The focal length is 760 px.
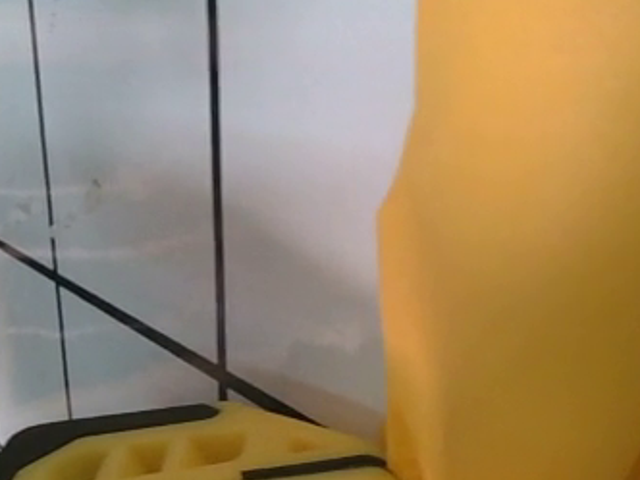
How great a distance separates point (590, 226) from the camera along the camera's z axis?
8.6 cm

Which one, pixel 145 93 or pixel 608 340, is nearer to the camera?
pixel 608 340

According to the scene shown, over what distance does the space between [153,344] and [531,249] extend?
0.401 feet

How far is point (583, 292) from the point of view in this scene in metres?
0.089

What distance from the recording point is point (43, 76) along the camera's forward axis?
22.5 cm

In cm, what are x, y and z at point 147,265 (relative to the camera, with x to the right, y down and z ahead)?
(-4.2, 0.6, 18.7)

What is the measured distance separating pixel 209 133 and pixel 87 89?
0.061m

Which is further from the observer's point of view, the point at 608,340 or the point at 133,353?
the point at 133,353

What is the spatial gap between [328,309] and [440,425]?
0.033 meters

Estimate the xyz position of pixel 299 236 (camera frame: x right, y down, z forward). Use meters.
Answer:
(-0.004, 0.000, 0.136)

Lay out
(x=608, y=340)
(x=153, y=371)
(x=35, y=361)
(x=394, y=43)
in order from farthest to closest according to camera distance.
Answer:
(x=35, y=361) > (x=153, y=371) > (x=394, y=43) > (x=608, y=340)

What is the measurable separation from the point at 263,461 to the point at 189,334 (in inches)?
2.47

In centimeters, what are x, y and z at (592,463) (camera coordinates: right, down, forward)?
(3.4, 2.8, 9.3)

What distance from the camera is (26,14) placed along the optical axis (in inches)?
8.98

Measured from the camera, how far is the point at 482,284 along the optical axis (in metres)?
0.100

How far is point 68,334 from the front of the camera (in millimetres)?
241

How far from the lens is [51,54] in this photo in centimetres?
21.7

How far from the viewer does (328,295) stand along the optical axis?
0.132 meters

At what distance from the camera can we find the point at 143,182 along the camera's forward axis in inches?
7.18

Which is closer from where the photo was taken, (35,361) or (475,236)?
(475,236)

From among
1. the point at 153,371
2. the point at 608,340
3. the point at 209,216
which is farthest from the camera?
the point at 153,371

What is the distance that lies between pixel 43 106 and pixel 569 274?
7.21 inches
